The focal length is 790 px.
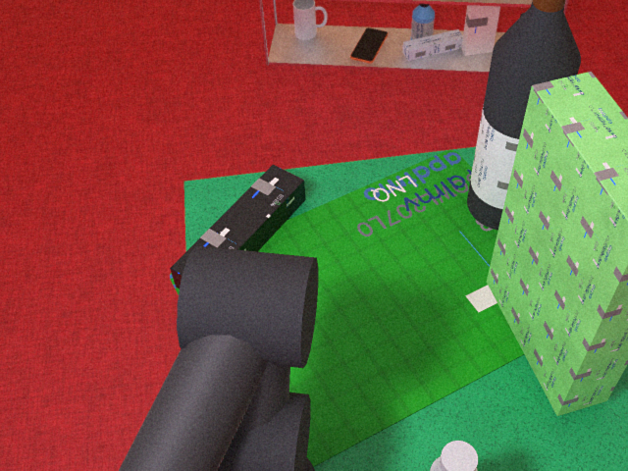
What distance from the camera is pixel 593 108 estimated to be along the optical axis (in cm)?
65.7

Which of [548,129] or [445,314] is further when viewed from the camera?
[445,314]

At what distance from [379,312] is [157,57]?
5.958ft

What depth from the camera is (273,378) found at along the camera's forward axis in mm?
598

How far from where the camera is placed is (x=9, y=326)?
1888 millimetres

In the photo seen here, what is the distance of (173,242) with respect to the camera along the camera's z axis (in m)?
2.025

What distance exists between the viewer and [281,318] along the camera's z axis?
562mm

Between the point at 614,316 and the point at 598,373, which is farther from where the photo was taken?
the point at 598,373

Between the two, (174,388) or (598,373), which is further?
(598,373)

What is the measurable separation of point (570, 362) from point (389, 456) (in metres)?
0.201

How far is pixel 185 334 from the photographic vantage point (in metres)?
0.577

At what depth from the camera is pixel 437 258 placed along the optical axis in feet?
3.069

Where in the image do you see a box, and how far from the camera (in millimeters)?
(567,241), 686 millimeters

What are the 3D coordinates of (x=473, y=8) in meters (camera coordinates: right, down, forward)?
(0.462, -0.659, 2.284)

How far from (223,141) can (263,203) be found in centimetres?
133.2

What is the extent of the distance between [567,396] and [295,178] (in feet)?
1.335

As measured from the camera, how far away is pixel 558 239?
0.702 metres

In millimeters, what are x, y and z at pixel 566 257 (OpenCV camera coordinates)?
(223, 19, 695)
